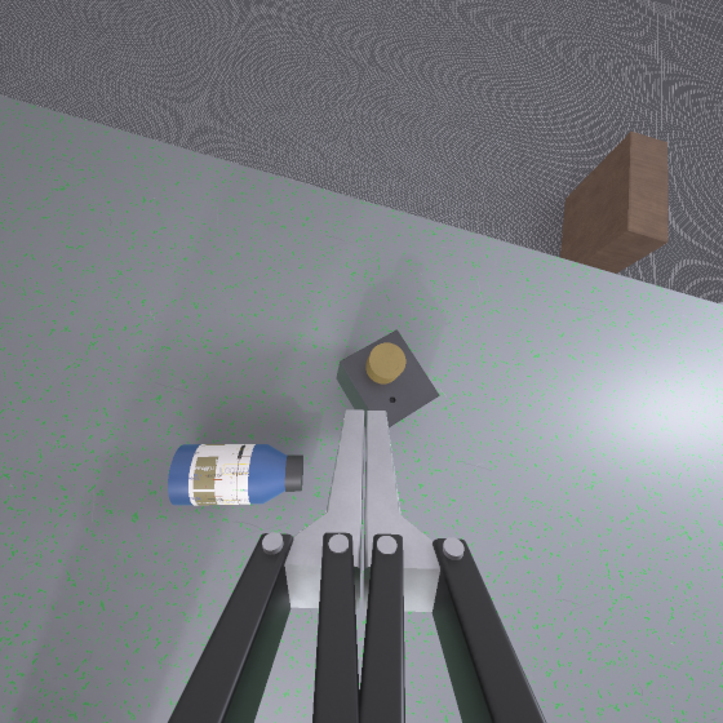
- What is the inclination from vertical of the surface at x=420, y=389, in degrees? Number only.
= 90
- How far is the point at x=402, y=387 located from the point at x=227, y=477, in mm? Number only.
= 153
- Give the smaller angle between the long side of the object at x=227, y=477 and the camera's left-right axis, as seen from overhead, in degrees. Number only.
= 0
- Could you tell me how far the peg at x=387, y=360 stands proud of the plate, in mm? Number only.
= 21
